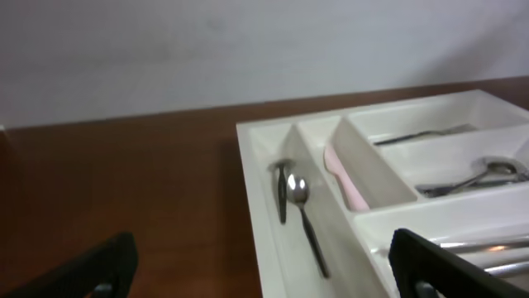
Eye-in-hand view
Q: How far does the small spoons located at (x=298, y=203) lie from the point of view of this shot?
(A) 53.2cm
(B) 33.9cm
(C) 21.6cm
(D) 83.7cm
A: (B)
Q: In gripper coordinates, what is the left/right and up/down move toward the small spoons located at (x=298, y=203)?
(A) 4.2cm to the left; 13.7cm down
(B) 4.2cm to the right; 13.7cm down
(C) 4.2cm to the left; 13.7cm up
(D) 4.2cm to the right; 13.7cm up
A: (B)
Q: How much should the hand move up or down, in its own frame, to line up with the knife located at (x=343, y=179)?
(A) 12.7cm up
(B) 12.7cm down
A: (B)
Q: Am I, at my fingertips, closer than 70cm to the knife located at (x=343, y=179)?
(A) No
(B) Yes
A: (B)
